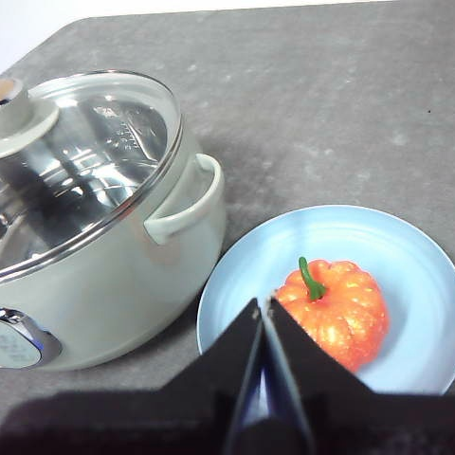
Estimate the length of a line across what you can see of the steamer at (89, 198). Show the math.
Physical span ≈ 25.6 cm
Edges: (89, 73), (89, 367)
Span in pixels = 367 - 73 = 294 px
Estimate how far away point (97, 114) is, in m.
0.403
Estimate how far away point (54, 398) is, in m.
0.056
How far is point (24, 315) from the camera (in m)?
0.269
